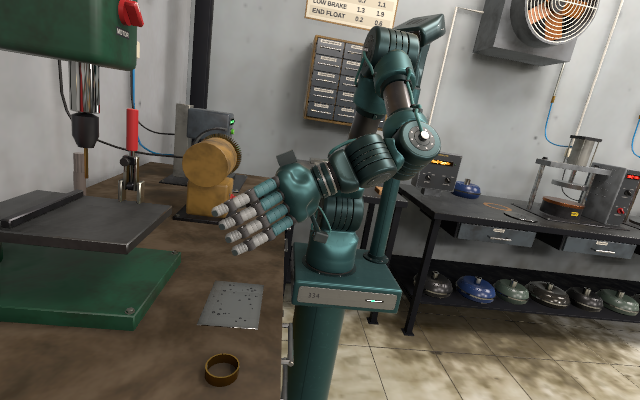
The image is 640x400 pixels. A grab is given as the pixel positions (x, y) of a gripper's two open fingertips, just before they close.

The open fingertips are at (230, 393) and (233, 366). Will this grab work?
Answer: No

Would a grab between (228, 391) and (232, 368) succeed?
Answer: No

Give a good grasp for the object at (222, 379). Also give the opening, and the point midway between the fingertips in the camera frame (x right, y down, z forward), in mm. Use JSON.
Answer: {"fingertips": [[217, 397], [224, 370]], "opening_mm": 49, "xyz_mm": [-144, 267, 489]}

